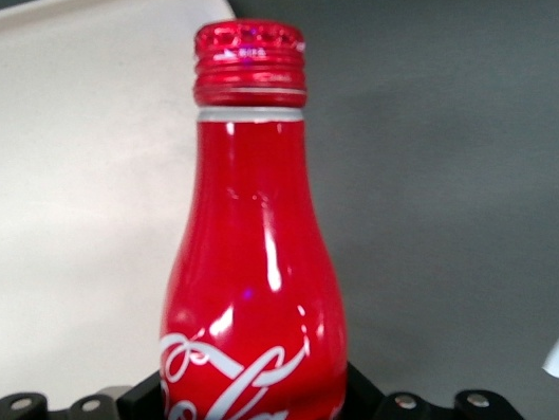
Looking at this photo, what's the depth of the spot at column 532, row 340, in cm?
25.6 cm from the camera.
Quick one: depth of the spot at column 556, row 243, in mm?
247 mm from the camera.
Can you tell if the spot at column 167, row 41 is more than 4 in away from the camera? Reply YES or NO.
YES
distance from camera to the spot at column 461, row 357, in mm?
The spot at column 461, row 357 sits about 256 mm away.
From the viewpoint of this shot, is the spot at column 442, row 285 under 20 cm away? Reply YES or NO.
NO
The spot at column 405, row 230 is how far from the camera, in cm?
I'd say 24.1 cm.
